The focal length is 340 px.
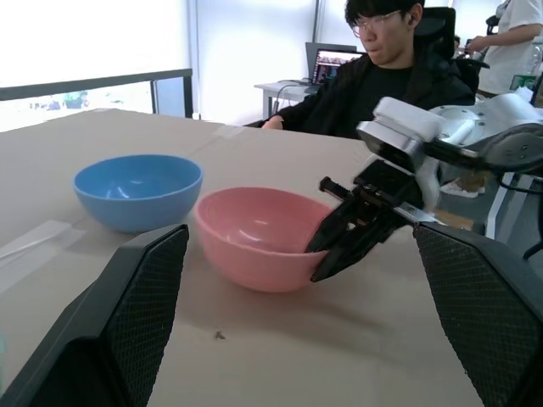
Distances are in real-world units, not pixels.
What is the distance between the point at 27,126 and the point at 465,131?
2.914 feet

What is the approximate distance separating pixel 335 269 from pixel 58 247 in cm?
27.5

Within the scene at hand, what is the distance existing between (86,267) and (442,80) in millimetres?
928

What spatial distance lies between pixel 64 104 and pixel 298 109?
0.750 metres

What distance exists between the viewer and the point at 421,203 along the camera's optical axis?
275 mm

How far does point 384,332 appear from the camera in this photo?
25.3 cm

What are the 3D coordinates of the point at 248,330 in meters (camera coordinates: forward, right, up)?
(0.249, -0.017, -0.093)

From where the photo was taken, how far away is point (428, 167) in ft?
0.865

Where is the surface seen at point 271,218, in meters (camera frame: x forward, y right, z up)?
(0.359, 0.000, -0.013)

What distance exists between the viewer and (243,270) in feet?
0.861

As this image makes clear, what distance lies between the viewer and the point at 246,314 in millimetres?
262

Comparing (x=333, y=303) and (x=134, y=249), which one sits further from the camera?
(x=333, y=303)

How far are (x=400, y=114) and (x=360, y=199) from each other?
0.076m

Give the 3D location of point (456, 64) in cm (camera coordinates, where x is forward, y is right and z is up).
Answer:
(90.0, 50.4, 38.6)

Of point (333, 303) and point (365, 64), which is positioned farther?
point (365, 64)

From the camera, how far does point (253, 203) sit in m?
0.358

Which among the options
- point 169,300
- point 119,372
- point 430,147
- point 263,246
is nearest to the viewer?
point 119,372

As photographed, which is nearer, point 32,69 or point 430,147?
point 430,147

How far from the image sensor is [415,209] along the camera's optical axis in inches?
10.52

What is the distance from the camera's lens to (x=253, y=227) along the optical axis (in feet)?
1.162

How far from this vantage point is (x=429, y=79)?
88.1 centimetres

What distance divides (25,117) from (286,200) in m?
0.992

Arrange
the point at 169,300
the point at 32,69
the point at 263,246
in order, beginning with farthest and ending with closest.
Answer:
the point at 32,69 > the point at 263,246 > the point at 169,300
